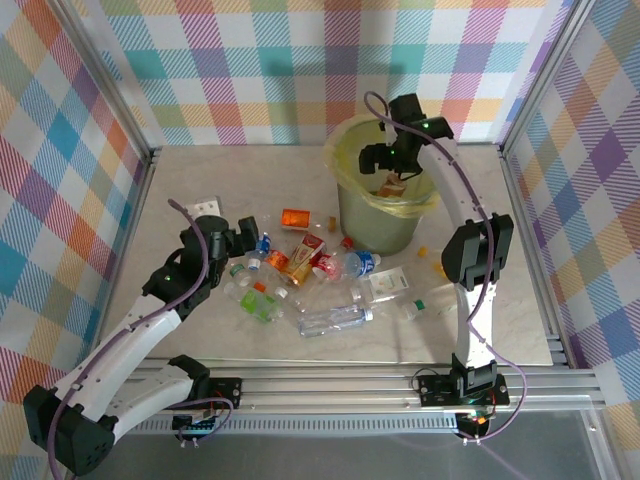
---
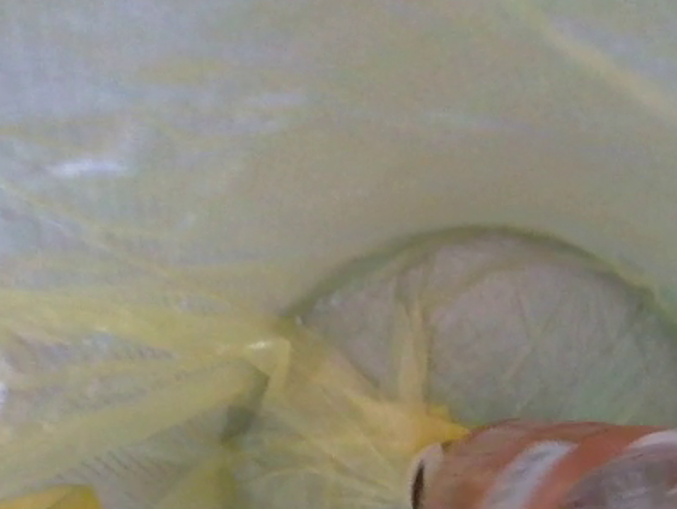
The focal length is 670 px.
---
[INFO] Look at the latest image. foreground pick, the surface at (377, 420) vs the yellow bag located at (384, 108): the yellow bag located at (384, 108)
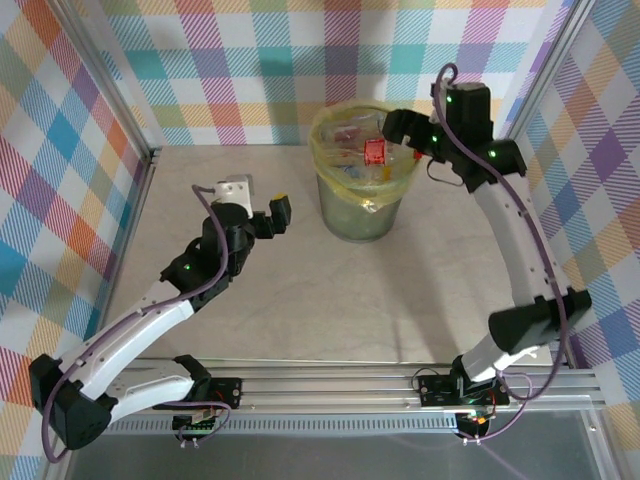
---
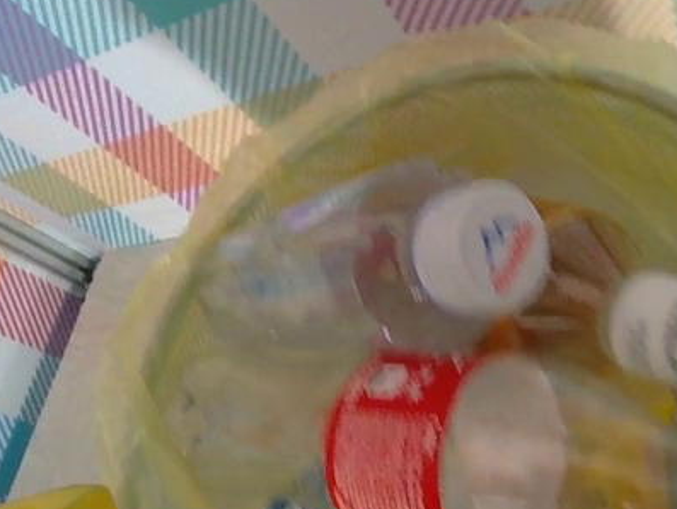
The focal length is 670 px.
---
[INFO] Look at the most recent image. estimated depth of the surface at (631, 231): 27.8 cm
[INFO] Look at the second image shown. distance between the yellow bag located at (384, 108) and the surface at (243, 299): 11.5 cm
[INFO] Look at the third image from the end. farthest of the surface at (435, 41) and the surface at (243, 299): the surface at (243, 299)
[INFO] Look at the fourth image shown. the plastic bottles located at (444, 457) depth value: 17.1 cm
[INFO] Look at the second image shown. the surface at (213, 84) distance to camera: 10.4 cm
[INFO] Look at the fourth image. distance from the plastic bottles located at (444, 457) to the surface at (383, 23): 37.3 cm
